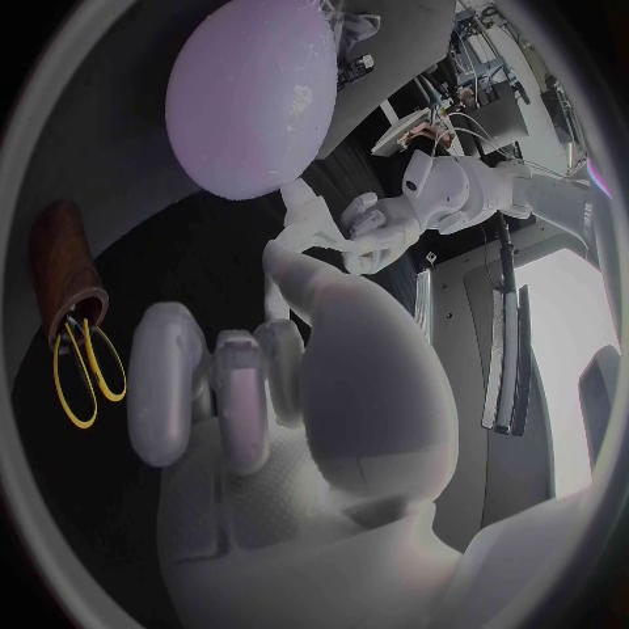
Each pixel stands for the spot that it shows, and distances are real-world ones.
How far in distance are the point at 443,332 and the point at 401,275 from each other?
771 millimetres

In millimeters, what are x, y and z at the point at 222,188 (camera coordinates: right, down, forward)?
(-82, -95, 139)

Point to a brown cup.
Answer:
[66, 269]

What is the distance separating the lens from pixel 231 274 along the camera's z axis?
2.088 ft

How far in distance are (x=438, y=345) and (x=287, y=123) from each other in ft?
7.26

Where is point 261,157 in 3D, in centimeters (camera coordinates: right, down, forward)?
(-3.8, -10.0, 11.7)

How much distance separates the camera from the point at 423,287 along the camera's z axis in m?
2.46

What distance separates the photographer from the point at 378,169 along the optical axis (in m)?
2.10

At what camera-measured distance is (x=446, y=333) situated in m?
1.69

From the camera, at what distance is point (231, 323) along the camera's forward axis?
610 mm

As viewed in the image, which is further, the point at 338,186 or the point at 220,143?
the point at 338,186

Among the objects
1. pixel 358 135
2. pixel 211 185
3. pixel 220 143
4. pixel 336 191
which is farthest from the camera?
pixel 358 135

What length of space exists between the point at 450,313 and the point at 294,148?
2459 millimetres

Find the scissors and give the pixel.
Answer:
[83,374]

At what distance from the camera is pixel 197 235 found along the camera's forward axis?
55.6cm

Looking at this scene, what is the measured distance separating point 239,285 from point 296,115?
24.21 inches

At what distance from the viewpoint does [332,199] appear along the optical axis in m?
1.19

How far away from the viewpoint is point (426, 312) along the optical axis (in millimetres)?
2095

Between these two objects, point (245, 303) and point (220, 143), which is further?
point (245, 303)
